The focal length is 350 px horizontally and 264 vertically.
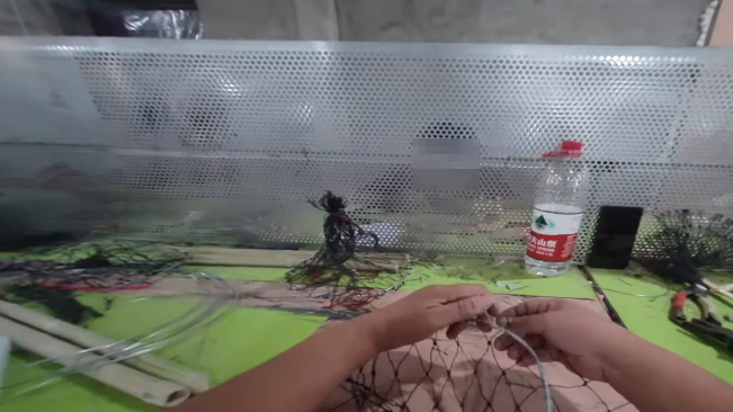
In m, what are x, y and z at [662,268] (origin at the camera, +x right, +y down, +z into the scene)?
(0.539, 0.141, 0.525)

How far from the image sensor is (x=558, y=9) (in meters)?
1.911

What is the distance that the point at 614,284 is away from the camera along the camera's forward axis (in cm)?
52.9

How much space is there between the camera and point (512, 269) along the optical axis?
666 mm

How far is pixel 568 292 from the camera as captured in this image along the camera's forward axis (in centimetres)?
52.7

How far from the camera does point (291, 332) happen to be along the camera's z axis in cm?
49.7

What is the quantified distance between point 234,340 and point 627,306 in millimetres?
568

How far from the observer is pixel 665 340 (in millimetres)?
350

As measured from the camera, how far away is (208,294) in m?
0.676

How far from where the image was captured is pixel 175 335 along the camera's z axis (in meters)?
0.511

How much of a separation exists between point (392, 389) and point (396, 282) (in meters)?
0.313

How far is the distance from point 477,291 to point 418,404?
15.8 cm

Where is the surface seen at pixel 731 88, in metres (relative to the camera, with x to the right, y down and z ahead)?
(1.382, -0.630, 1.155)

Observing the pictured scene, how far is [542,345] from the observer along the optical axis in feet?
0.996

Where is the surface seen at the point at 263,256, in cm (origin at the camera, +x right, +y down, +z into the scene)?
(-20.2, 14.0, 80.3)

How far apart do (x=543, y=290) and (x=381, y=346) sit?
15.11 inches
